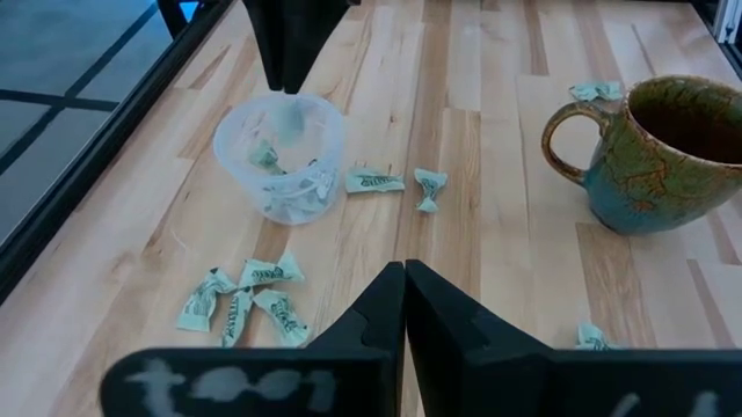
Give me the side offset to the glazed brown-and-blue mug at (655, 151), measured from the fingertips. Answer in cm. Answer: Right 18.4 centimetres
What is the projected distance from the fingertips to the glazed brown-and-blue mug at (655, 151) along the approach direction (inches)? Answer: 6.3 inches
